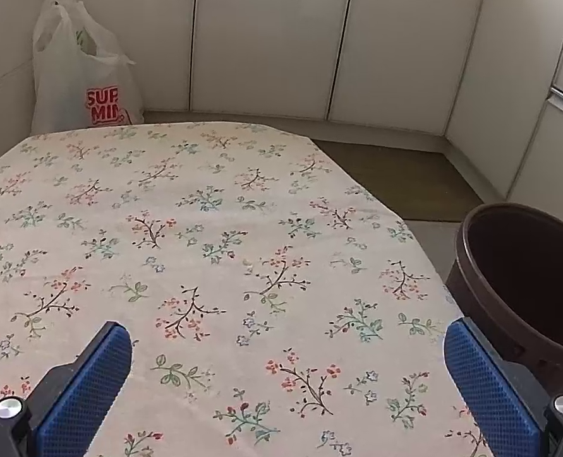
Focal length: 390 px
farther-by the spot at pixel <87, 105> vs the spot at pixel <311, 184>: 12.4 in
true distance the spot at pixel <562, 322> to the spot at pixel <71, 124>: 40.8 in
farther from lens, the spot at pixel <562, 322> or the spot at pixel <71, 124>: the spot at pixel <71, 124>
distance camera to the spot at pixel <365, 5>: 35.6 in
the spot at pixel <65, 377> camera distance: 3.1 in
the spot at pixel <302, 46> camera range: 38.1 in
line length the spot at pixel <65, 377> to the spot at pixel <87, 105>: 34.7 in
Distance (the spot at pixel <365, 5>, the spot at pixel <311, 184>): 28.1 in
